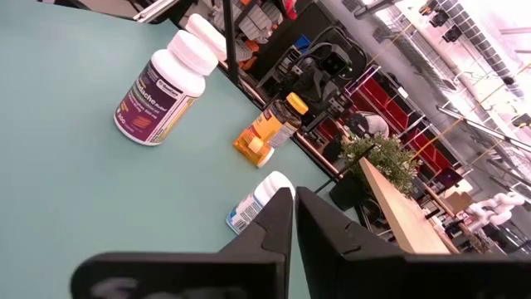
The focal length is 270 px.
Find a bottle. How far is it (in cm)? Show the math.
Pixel: (241, 217)
Edge pixels: (226, 222), (289, 181)
Size in pixels = √((289 − 226)² + (222 − 181)²) = 75 px
Actual size ≈ 9.3 cm
Depth = focal length × actual size / size in pixels = 270 × 9.3 / 75 = 33.5 cm
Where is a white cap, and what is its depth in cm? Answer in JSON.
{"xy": [192, 52], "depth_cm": 27.8}
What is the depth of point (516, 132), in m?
3.752
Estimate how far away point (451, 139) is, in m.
4.068
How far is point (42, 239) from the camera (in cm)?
18.7
